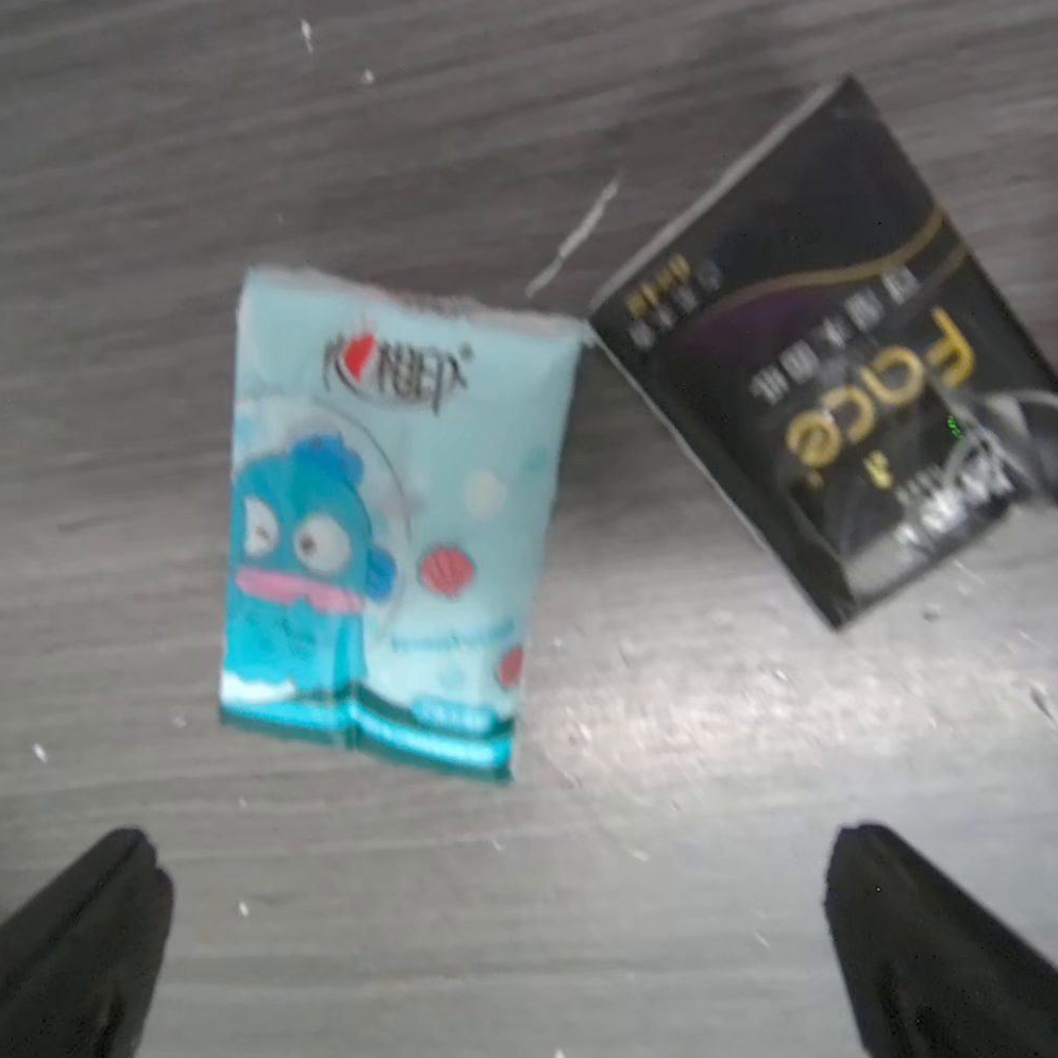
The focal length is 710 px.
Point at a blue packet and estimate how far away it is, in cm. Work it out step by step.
Location: (397, 418)
Edges: (337, 740), (417, 300)
Size in the image = sqrt((417 - 337)**2 + (740 - 300)**2) = 447 px
True size ~ 6.9 cm
Depth = focal length * true size / size in the image = 710 * 6.9 / 447 = 11.0 cm
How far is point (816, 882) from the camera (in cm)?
14.5
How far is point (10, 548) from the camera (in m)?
0.15
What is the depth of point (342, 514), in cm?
10.8
